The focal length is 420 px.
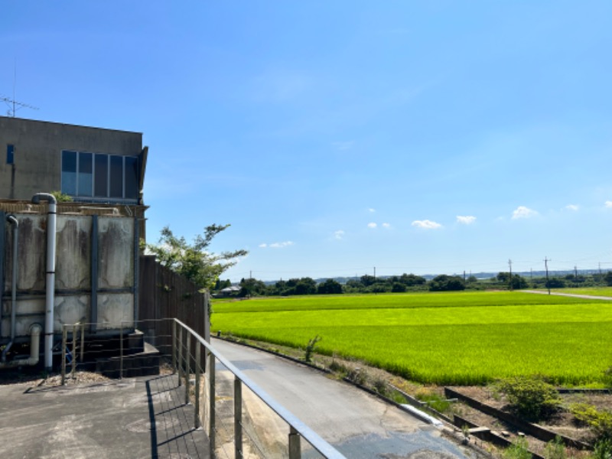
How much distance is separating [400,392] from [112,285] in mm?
8716

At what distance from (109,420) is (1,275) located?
187 inches

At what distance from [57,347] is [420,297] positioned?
2638 inches

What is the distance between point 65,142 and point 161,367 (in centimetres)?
1339

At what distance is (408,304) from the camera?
53.0 m

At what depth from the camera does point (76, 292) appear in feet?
29.0

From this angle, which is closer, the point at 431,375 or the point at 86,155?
the point at 431,375

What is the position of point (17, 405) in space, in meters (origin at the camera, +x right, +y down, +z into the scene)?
(-4.03, 2.45, 5.84)

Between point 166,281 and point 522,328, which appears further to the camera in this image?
point 522,328

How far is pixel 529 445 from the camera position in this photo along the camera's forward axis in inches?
348

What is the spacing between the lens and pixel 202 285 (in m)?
13.3

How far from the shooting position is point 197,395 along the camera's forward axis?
5.06 m

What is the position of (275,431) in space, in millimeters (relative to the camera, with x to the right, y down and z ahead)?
(-614, 4112, 8500)

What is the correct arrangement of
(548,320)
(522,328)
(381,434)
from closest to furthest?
1. (381,434)
2. (522,328)
3. (548,320)

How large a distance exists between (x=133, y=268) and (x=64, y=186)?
38.5 ft

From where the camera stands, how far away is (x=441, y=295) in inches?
2931

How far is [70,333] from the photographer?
29.0ft

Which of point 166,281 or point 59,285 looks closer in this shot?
point 59,285

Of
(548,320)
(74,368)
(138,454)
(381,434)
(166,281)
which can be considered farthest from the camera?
(548,320)

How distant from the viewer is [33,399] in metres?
6.09

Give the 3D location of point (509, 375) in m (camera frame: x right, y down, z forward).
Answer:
(6.63, 4.74, 13.59)

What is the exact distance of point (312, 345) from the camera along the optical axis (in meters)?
17.8

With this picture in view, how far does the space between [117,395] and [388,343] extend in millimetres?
16764
